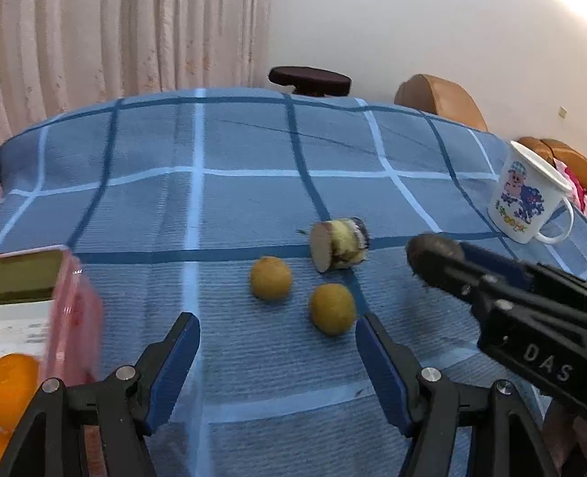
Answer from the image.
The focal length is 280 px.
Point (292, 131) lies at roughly 29.6 cm from the camera.
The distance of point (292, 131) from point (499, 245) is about 26.2 cm.
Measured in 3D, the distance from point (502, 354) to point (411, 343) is 8.7 cm.
